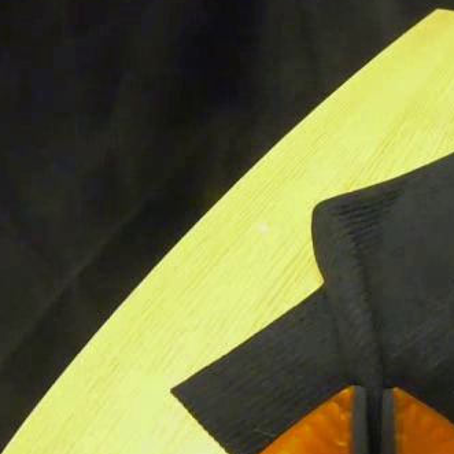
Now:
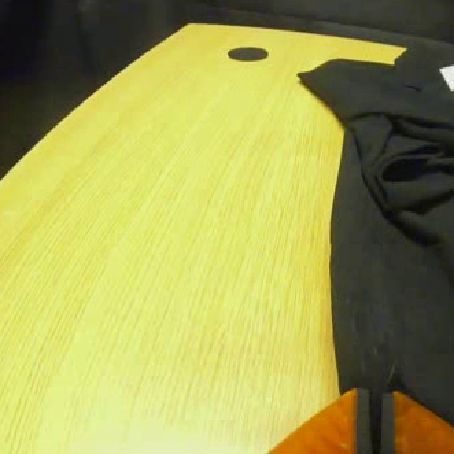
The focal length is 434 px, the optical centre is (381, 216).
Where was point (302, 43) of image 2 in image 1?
out of view
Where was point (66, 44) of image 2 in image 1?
[283, 22]
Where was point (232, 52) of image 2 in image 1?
out of view
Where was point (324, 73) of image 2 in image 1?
out of view
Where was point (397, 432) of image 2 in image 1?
on the gripper
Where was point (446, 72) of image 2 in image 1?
out of view
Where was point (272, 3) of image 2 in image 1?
out of view
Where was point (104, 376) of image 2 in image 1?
out of view
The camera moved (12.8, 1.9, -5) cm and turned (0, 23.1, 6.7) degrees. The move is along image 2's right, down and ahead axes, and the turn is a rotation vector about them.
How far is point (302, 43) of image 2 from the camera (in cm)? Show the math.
Same point in image 1: out of view, so can't triangulate
Depth ~ 57.1 cm
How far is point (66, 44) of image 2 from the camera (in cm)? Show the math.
Same point in image 1: (283, 22)
Lens distortion: too large to triangulate
Depth ~ 58.8 cm
